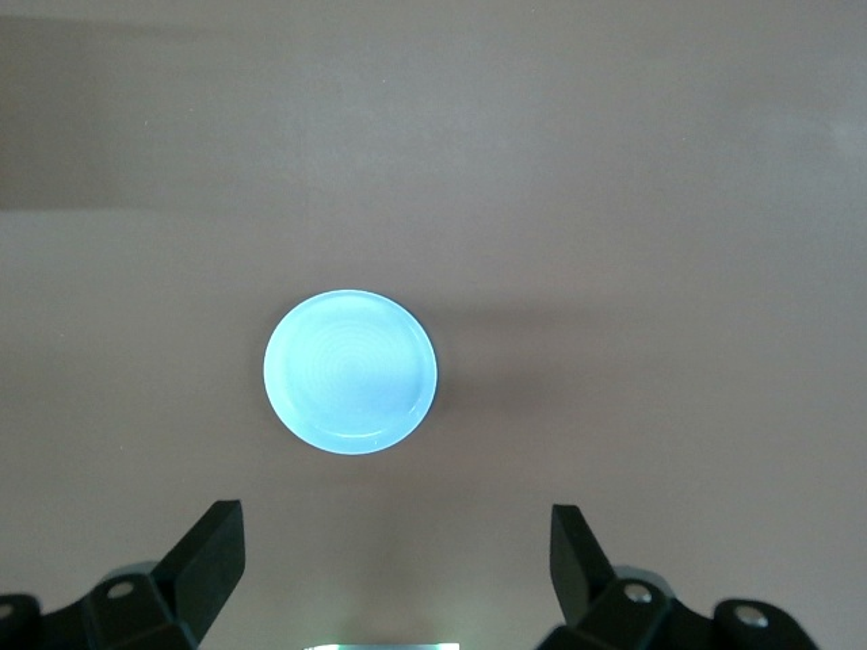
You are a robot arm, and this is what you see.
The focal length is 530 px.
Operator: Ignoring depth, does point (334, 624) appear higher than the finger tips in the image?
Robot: No.
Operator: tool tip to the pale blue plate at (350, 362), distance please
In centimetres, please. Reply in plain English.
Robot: Around 42.3 cm to the pale blue plate at (350, 362).
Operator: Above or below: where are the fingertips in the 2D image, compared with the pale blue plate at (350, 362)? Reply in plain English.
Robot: In the 2D image, the fingertips are below the pale blue plate at (350, 362).
